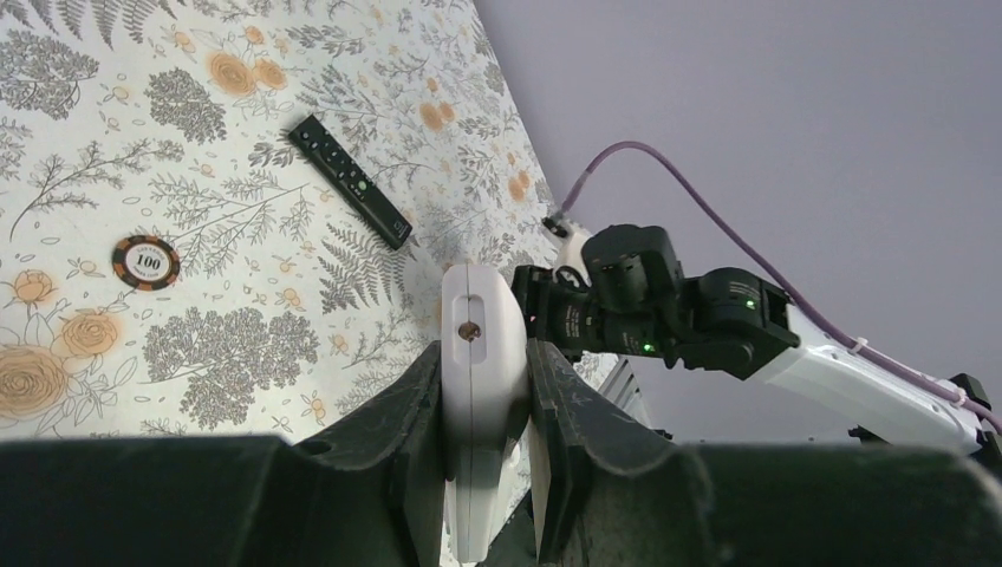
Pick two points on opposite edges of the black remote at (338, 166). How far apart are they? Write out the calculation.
Actual span ≈ 14.7 cm
Endpoints: (299, 125), (405, 238)
Span in pixels = √((405 - 299)² + (238 - 125)²) = 155 px
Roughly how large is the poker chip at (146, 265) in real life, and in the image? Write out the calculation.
Actual span ≈ 3.9 cm
Endpoints: (146, 235), (146, 289)
Span in pixels = 289 - 235 = 54 px
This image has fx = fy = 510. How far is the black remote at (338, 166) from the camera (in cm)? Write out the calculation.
Distance from the camera = focal length · actual span / span in pixels = 510 · 14.7 / 155 = 48.4 cm
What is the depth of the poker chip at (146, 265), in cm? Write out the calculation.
Distance from the camera = focal length · actual span / span in pixels = 510 · 3.9 / 54 = 36.8 cm
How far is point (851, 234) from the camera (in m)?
0.707
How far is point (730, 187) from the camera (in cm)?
76.4
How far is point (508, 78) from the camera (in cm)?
86.2
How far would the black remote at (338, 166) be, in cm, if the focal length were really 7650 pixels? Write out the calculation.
Distance from the camera = focal length · actual span / span in pixels = 7650 · 14.7 / 155 = 725.5 cm
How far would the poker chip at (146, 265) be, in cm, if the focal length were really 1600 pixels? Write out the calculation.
Distance from the camera = focal length · actual span / span in pixels = 1600 · 3.9 / 54 = 115.6 cm
